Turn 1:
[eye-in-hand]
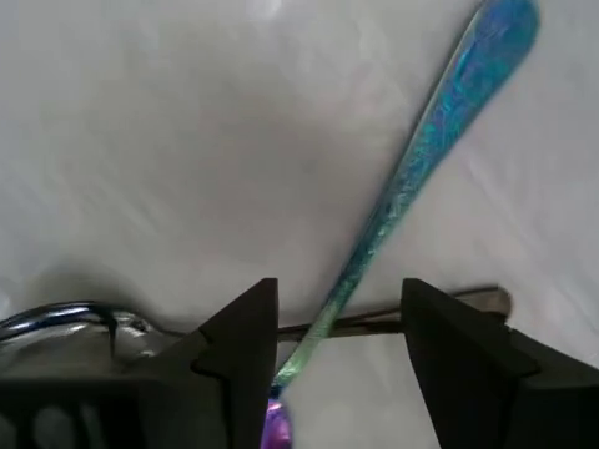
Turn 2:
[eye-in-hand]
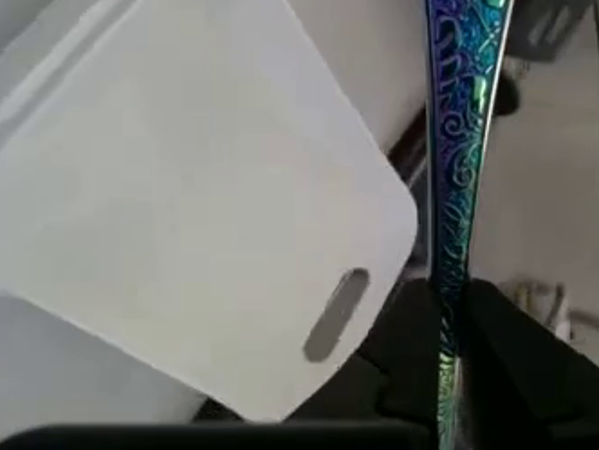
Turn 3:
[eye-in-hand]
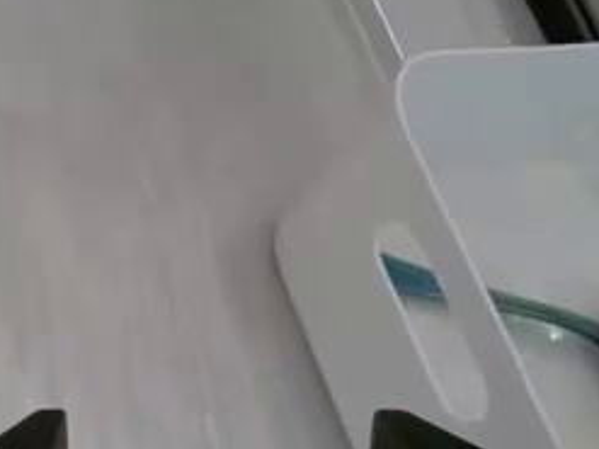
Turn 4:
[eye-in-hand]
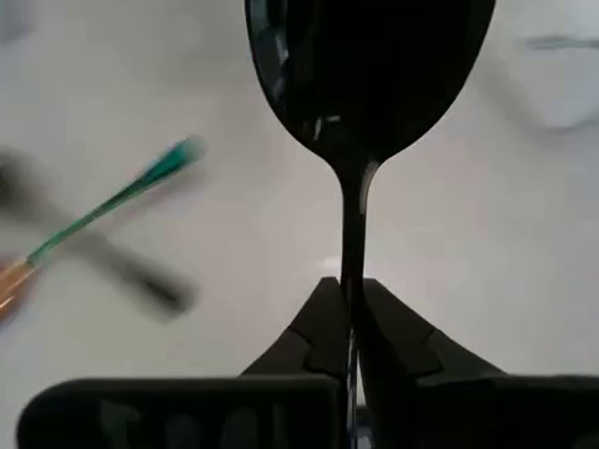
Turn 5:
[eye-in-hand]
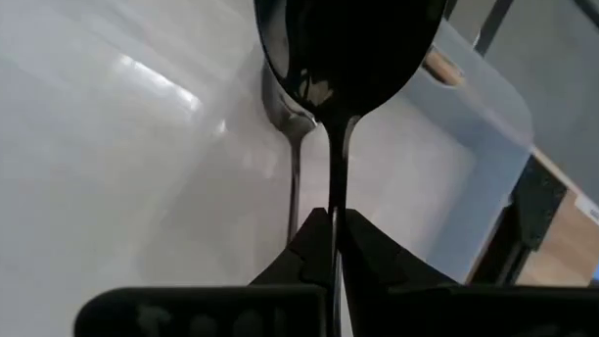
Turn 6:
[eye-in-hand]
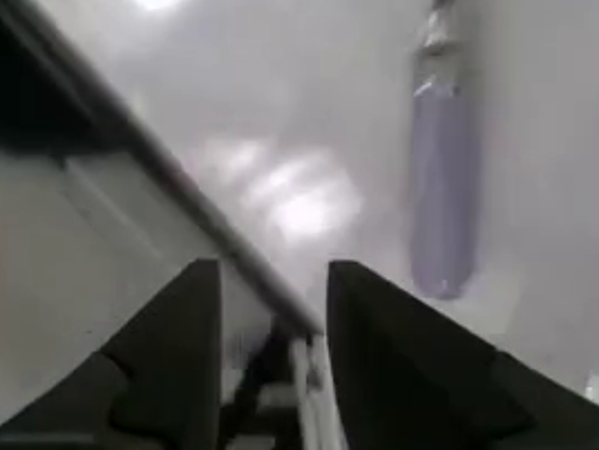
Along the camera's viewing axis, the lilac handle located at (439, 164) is 200 mm out.
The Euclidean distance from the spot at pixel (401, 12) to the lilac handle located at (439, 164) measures 43 mm.
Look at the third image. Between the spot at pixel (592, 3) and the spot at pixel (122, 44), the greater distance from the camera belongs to the spot at pixel (592, 3).
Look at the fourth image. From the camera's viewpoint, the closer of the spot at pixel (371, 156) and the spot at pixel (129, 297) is the spot at pixel (371, 156).
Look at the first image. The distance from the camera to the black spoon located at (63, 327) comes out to 121 mm.
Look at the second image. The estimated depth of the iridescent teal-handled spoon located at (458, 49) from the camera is 82 mm.
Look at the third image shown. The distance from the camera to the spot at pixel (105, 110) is 271 mm.
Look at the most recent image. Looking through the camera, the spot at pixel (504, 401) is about 69 mm away.
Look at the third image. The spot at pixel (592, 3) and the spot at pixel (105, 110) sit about 274 mm from each other.
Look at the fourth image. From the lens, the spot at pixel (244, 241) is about 289 mm away.
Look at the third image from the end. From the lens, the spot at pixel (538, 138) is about 313 mm away.
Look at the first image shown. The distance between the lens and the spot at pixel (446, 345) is 80 mm.
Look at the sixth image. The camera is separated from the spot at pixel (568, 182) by 192 mm.
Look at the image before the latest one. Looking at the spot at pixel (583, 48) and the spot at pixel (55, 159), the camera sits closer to the spot at pixel (55, 159).
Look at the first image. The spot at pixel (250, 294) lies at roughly 92 mm from the camera.
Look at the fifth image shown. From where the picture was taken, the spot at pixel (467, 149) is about 232 mm away.
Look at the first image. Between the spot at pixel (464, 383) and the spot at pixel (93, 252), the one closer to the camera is the spot at pixel (464, 383).
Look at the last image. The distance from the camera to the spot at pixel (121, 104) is 253 mm.
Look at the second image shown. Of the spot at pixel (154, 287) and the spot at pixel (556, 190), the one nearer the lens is the spot at pixel (154, 287).
